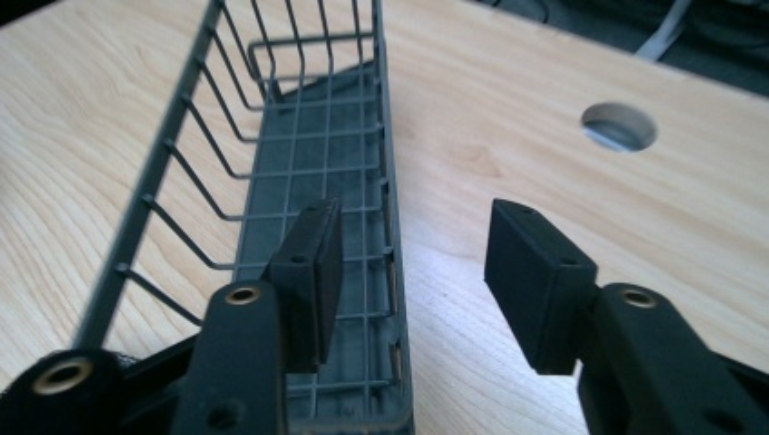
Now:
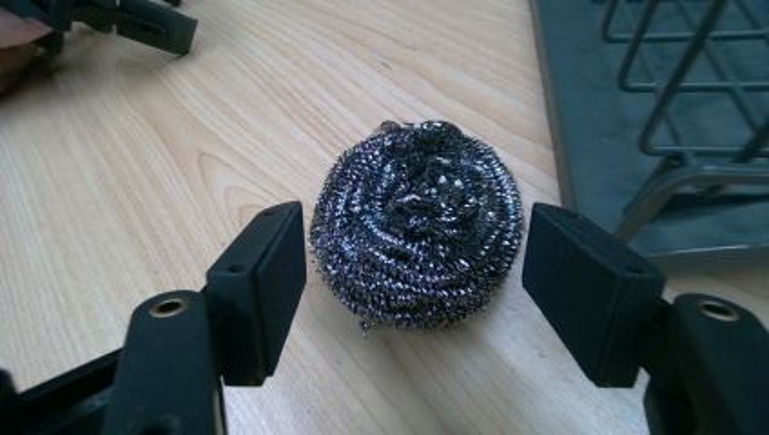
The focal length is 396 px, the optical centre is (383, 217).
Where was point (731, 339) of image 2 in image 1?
on the gripper
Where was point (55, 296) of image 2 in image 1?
out of view
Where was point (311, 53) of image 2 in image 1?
[67, 215]
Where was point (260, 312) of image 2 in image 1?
on the gripper
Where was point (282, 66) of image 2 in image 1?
[37, 232]
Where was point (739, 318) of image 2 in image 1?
on the gripper
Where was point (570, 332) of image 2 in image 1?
on the gripper
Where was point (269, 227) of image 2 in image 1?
on the gripper
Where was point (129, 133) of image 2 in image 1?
out of view
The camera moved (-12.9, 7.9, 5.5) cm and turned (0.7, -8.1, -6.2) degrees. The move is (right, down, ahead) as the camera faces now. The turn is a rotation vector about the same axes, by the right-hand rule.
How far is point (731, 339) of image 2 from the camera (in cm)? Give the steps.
In image 1: it moves with the camera, so can't triangulate
Depth ≈ 5.6 cm
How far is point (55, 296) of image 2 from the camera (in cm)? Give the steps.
In image 1: out of view, so can't triangulate
Depth ≈ 15.5 cm
